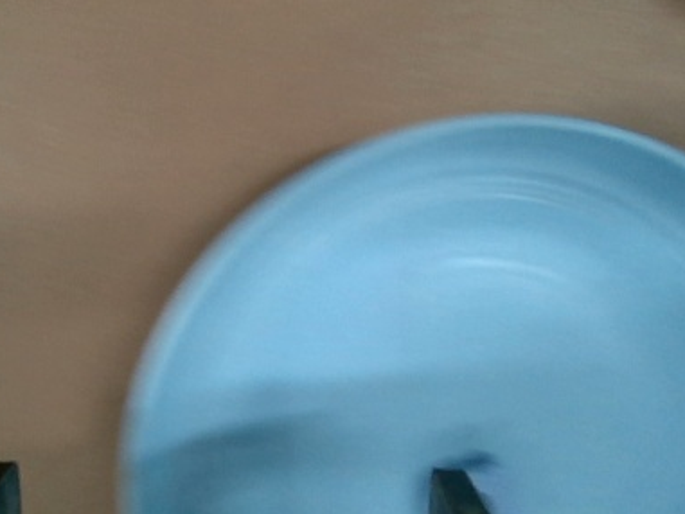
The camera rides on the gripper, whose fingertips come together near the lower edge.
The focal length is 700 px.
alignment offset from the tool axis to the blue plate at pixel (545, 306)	right: 0.09 m; up: 0.04 m
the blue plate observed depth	0.20 m
